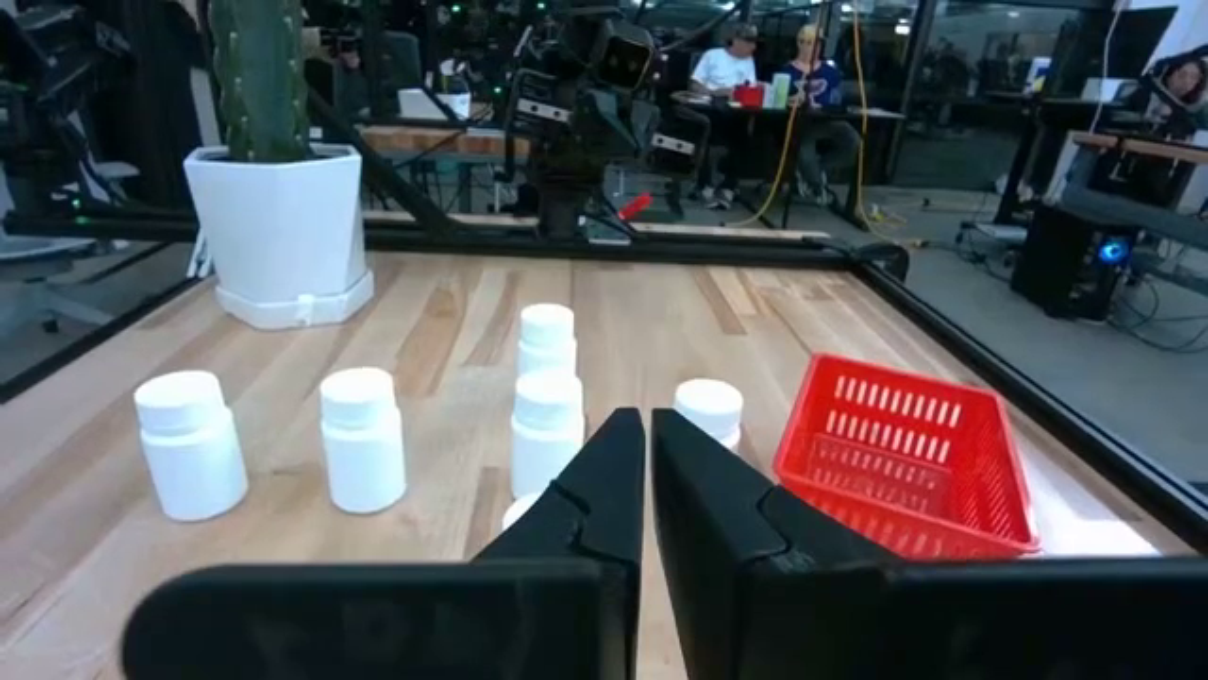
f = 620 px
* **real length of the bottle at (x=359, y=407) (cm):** 7.9
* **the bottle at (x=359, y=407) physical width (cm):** 3.9
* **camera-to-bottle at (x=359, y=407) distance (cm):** 30.5
